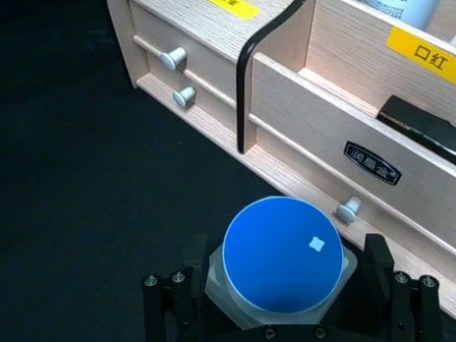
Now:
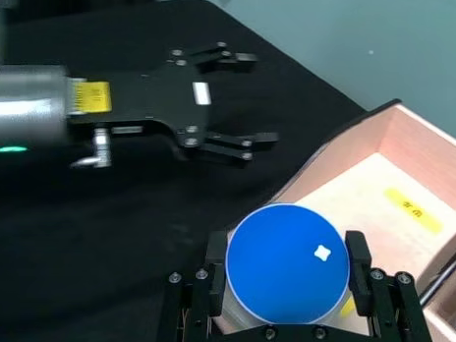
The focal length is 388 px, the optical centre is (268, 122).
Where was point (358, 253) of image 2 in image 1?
on the gripper
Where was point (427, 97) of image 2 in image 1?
out of view
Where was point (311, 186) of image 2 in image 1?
out of view
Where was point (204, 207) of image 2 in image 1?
hidden
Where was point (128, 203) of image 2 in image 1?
[40, 20]
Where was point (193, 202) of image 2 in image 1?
hidden
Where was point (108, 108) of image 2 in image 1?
out of view
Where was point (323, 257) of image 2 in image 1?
moved
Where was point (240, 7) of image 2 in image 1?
out of view
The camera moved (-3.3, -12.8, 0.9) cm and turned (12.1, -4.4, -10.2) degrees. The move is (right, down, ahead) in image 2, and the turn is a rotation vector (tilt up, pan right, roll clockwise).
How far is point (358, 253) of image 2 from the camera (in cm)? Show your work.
Same point in image 1: it moves with the camera, so can't triangulate
Estimated depth: about 14.8 cm
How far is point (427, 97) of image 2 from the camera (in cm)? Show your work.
Same point in image 1: out of view, so can't triangulate
Estimated depth: about 47.8 cm
